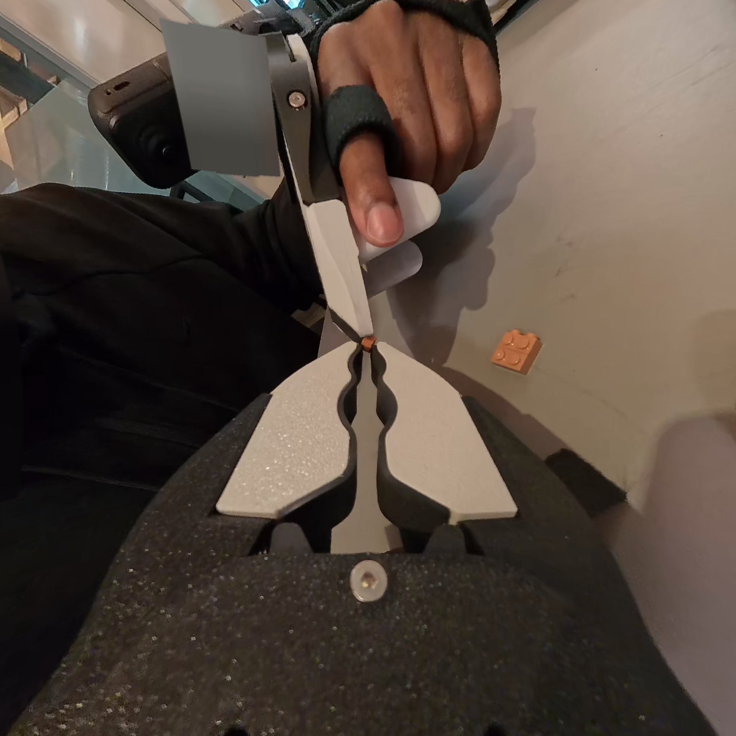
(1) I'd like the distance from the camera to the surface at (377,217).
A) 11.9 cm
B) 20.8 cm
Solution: A
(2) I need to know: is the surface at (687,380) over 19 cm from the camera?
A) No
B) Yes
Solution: A
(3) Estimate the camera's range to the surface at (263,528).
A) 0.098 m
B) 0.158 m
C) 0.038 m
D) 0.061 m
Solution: D
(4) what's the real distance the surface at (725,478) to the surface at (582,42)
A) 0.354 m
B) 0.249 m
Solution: B
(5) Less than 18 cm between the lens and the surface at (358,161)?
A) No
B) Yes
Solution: B
